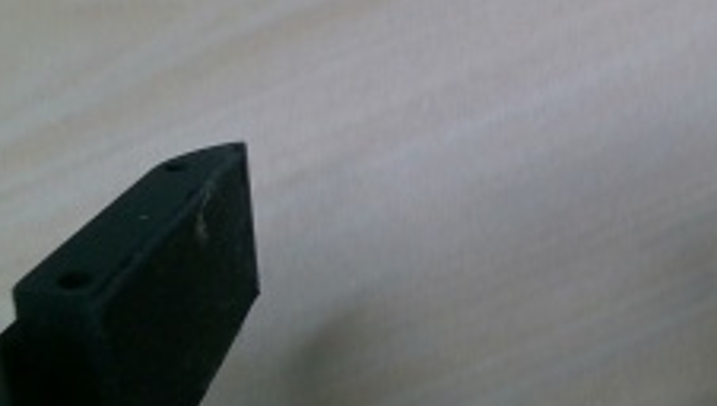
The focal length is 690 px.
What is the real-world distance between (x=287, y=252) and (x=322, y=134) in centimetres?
2.3

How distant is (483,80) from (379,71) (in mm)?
21

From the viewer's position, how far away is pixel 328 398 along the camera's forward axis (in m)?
0.114

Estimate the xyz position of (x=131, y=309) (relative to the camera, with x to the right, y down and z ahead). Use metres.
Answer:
(-0.022, 0.010, 0.073)

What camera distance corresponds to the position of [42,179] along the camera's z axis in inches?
5.56

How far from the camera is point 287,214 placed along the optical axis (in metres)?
0.127

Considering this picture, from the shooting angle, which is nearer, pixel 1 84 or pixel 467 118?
pixel 467 118

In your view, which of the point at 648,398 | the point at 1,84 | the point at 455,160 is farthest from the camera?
the point at 1,84

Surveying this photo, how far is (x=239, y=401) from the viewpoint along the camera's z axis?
0.117 metres

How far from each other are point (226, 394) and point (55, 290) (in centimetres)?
5.4

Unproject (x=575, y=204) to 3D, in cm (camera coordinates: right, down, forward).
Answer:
(3.8, 0.0, 11.6)

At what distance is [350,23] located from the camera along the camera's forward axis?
14.0 cm

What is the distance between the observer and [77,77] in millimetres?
149

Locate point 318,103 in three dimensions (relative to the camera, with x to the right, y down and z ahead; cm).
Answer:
(-0.7, -1.9, 13.5)

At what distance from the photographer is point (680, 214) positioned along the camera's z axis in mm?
111

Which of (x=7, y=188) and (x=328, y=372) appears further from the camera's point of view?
(x=7, y=188)

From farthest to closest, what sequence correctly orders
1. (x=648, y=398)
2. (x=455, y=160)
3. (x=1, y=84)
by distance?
(x=1, y=84), (x=455, y=160), (x=648, y=398)

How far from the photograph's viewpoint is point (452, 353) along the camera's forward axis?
0.367ft

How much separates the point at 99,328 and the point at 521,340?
0.065m

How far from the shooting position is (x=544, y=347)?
109mm

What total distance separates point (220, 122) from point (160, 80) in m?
0.017

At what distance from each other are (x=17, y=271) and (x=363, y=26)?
3.04 inches

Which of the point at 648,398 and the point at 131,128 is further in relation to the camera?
the point at 131,128
